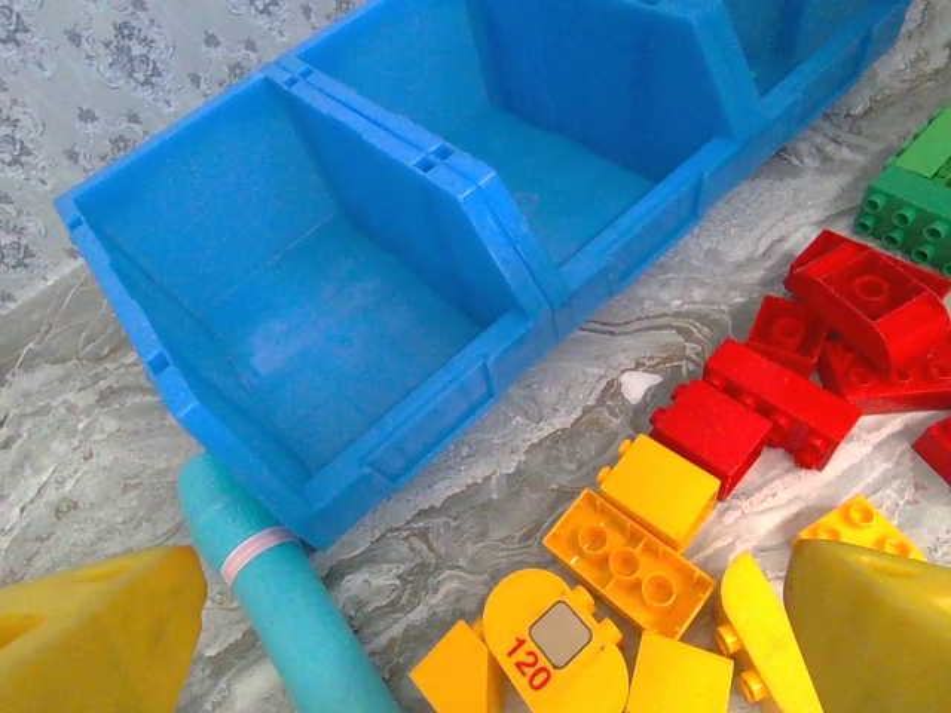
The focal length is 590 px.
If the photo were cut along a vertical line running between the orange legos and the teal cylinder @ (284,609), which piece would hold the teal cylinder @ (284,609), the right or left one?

left

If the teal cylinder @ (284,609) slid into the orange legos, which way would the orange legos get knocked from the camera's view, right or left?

right

